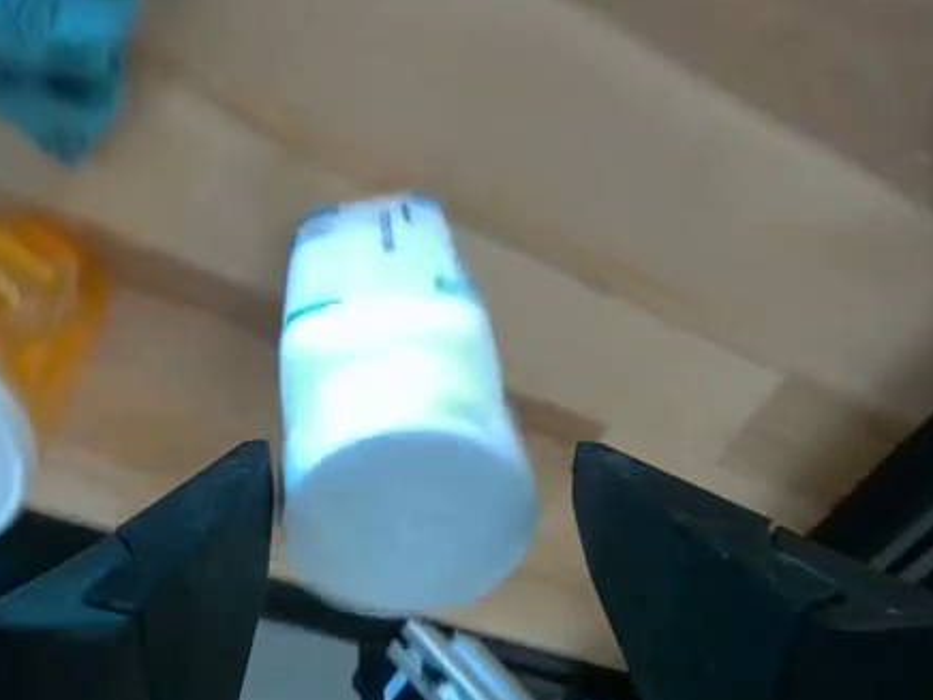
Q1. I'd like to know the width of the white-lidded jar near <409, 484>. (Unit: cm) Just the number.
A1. 3.6

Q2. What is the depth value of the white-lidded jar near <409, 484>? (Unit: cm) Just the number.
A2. 10.2

